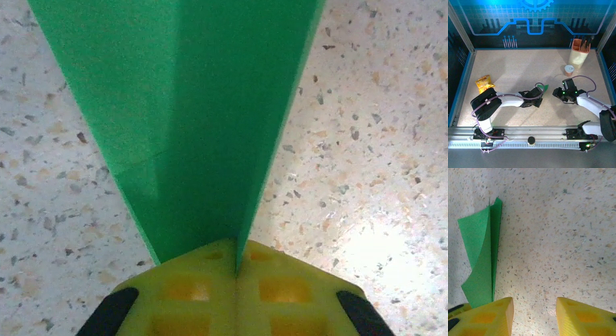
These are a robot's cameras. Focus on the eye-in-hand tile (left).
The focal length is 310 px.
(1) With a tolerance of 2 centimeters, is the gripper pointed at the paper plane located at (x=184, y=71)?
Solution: No.
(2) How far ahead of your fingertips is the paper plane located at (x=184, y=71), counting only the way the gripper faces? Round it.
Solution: Roughly 0.03 meters ahead of the tips.
